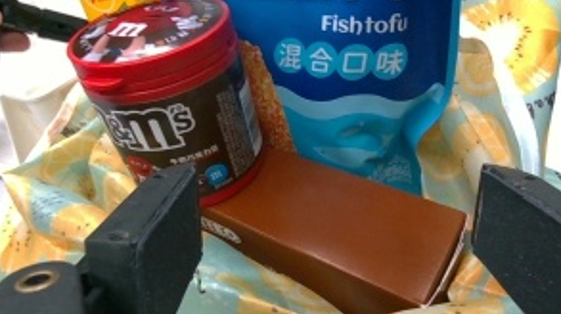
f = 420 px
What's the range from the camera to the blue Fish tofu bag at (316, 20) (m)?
0.176 m
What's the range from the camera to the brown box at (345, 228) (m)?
0.169 m
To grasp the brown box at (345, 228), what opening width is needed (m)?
0.052 m
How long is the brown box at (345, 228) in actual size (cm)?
9.5 cm
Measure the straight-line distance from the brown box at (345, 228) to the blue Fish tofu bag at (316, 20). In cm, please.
8.8 cm
